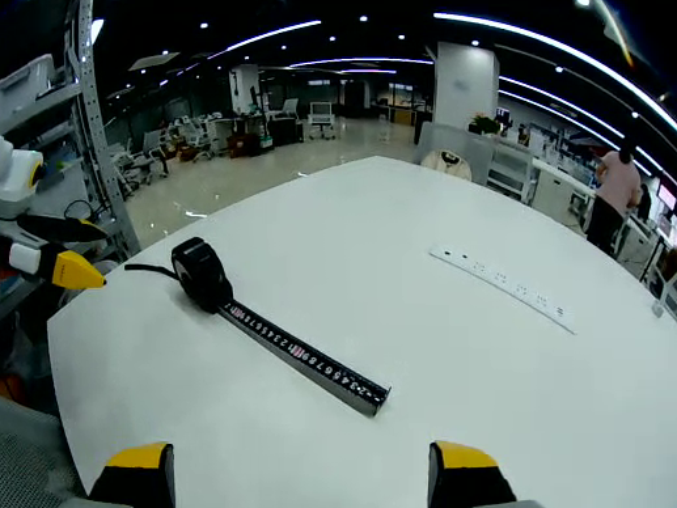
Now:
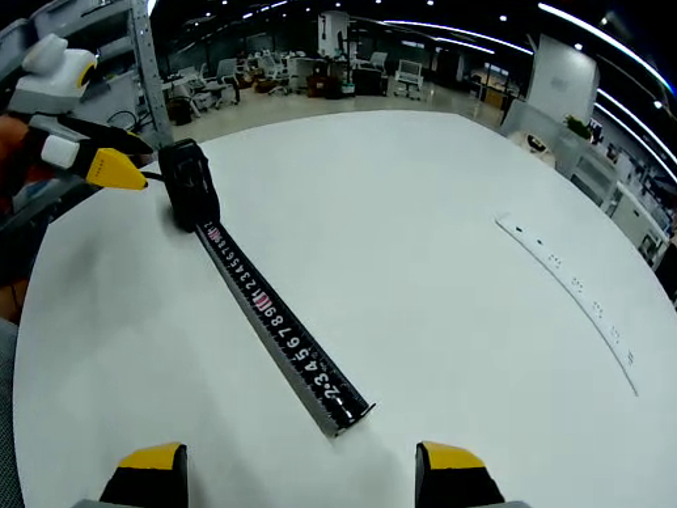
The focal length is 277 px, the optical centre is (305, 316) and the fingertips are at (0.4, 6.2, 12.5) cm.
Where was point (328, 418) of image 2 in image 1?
[366, 404]
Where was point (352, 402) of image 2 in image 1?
[377, 392]
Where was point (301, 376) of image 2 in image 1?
[342, 386]
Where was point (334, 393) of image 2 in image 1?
[364, 390]
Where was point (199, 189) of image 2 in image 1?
[218, 280]
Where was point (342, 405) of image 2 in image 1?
[371, 395]
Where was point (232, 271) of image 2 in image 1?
[265, 337]
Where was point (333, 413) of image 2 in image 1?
[369, 400]
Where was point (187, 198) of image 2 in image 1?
[210, 288]
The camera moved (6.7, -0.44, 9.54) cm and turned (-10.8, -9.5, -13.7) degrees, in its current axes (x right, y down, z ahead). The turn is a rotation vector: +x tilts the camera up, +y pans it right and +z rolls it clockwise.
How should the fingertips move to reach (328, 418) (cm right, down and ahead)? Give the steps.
Match in image 1: (366, 404)
Lens distortion: small
Corrected for the turn = (366, 404) rotated by (10.8, 9.5, 13.7) degrees = (395, 369)
Disparity in x = 395 - 328 = 67 px
Pixels from centre = 395 - 305 = 90 px
Depth = (focal length * move right - pixels from centre * move ahead) / disparity = (277 * 6.7 - 90 * 9.54) / 67 = (1855.9 - 858.6) / 67 = 997.3 / 67 = 14.9 cm
Right of the camera ~ 1.3 cm
Down from the camera ~ 5.8 cm
Offset = (right, down, depth) - fingertips = (1.3, 5.8, 14.9) - (0.4, 6.2, 12.5) = (0.9, -0.4, 2.4) cm
Between the fingers? no
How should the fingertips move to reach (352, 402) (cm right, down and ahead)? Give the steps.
Match in image 1: (377, 392)
Lens distortion: small
Corrected for the turn = (377, 392) rotated by (10.8, 9.5, 13.7) degrees = (410, 361)
Disparity in x = 410 - 352 = 58 px
Pixels from centre = 410 - 305 = 105 px
Depth = (focal length * move right - pixels from centre * move ahead) / disparity = (277 * 6.7 - 105 * 9.54) / 58 = (1855.9 - 1001.7) / 58 = 854.2 / 58 = 14.7 cm
Right of the camera ~ 2.6 cm
Down from the camera ~ 4.8 cm
Offset = (right, down, depth) - fingertips = (2.6, 4.8, 14.7) - (0.4, 6.2, 12.5) = (2.2, -1.4, 2.2) cm
Between the fingers? no
